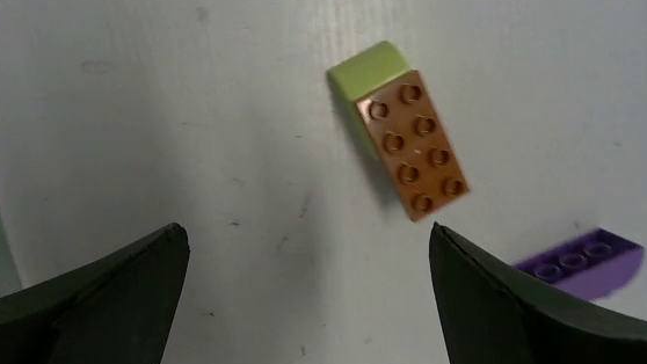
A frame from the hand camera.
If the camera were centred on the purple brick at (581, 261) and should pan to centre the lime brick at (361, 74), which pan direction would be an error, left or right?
Right.

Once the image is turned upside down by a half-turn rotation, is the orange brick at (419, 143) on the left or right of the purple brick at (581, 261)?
Right.

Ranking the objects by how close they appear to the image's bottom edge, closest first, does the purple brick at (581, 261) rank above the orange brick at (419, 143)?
Yes.

